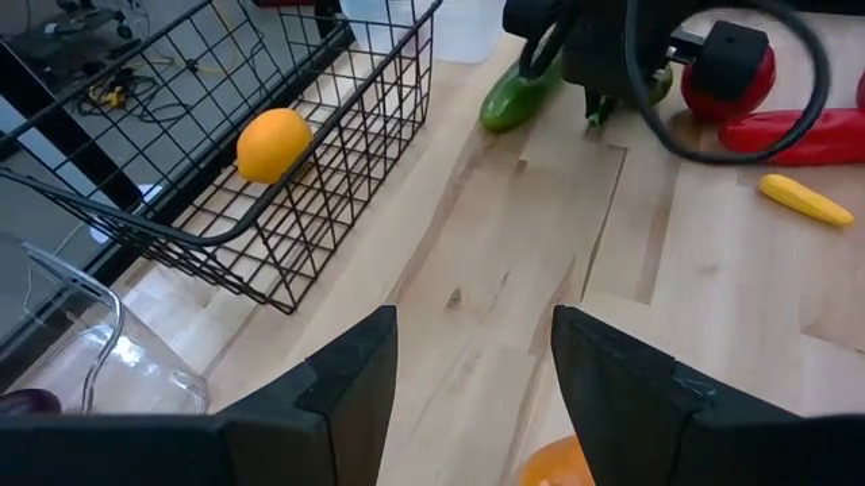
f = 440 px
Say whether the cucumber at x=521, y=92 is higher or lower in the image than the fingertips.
Higher.
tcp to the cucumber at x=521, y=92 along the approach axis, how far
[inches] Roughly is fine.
13 inches.
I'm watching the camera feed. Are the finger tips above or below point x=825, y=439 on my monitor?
Above.
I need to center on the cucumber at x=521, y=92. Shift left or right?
Right.
